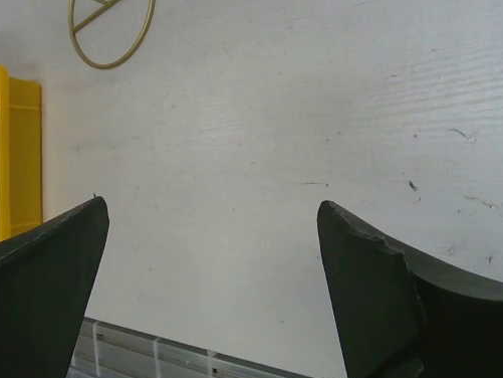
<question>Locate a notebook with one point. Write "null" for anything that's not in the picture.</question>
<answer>null</answer>
